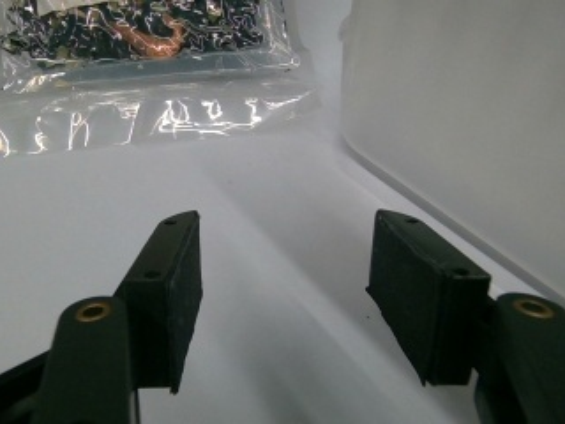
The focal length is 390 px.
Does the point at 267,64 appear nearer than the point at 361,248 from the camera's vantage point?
No

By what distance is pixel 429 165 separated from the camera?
14.7 cm

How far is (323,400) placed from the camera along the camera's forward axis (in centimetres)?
11.6

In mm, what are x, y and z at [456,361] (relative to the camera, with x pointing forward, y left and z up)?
(77, -33, -29)

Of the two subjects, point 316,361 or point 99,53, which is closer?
point 316,361

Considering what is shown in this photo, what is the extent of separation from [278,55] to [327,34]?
0.140 ft

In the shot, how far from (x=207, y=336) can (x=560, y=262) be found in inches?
4.60

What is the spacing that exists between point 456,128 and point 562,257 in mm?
52

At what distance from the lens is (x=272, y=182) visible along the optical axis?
16.8 cm

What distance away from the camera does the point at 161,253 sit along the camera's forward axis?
76 mm

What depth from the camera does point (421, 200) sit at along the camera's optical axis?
0.161 m

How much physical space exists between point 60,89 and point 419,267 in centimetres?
20.8

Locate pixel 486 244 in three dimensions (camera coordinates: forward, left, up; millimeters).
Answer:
(148, -75, -12)

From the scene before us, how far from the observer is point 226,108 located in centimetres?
19.6

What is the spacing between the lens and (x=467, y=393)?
0.113m

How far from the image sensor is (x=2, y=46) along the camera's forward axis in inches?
8.56

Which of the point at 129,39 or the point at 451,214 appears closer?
the point at 451,214

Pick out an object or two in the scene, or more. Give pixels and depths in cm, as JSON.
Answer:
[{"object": "tub", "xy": [500, 133], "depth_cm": 12.0}]
